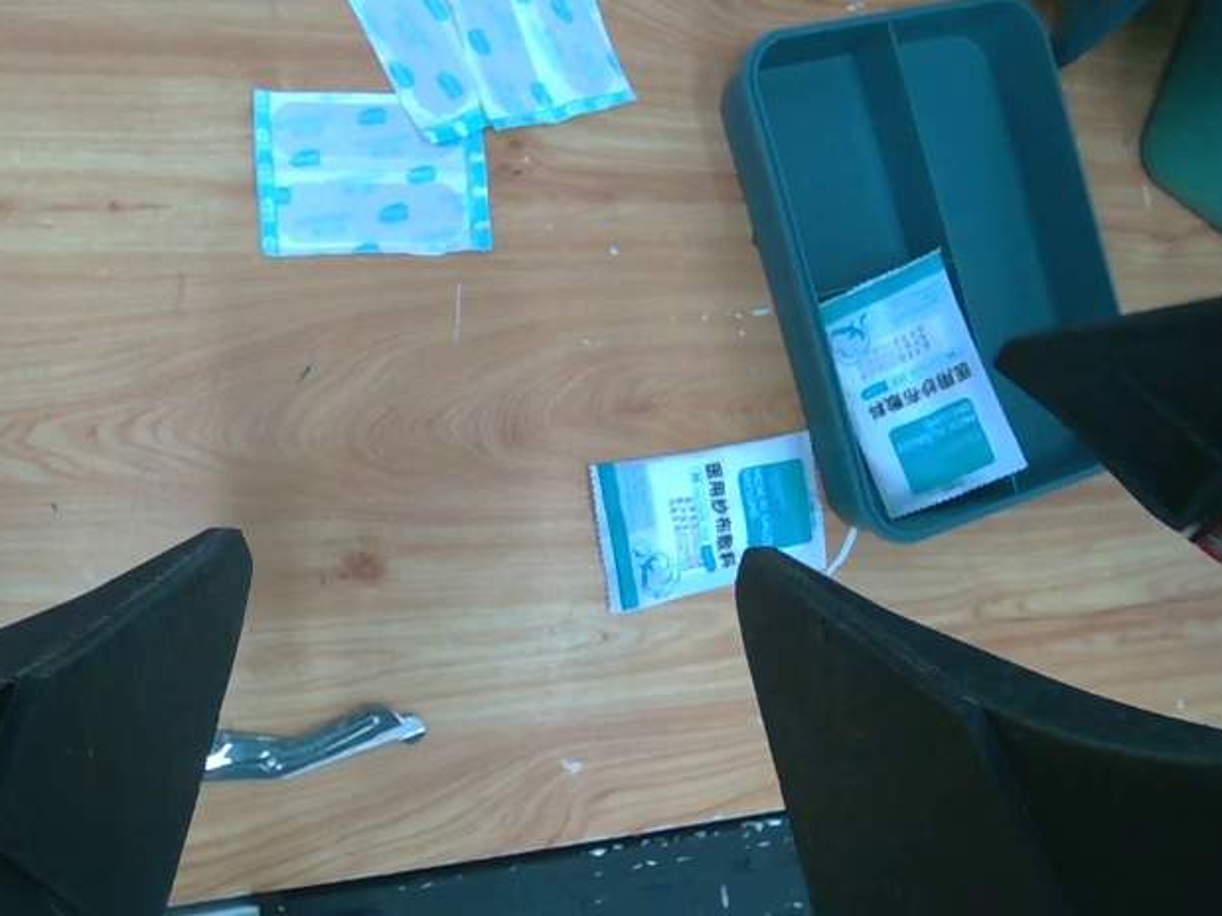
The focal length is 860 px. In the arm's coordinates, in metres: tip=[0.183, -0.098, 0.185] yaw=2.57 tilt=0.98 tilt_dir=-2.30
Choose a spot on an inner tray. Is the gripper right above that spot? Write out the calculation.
Inner tray: pixel (893, 111)
Going straight down, the gripper lands at: (383, 538)
Error right in the image ≈ 0.214 m
Error up in the image ≈ 0.189 m
Image right, in the arm's axes = (cos(yaw), sin(yaw)) = (cos(2.57), sin(2.57)) = (-0.841, 0.541)
Image up, in the arm's axes = (-sin(yaw), cos(yaw)) = (-0.541, -0.841)
Move = error right × image right + error up × image up = 0.214 × (-0.841, 0.541) + 0.189 × (-0.541, -0.841) = (-0.282, -0.043) m
New position = tip + move = (0.183, -0.098) + (-0.282, -0.043) = (-0.099, -0.141) m
Length of the move = √((-0.282)² + (-0.043)²) = 0.285 m
Lined up (within 0.02 m)? 0.285 ≥ 0.02, so no
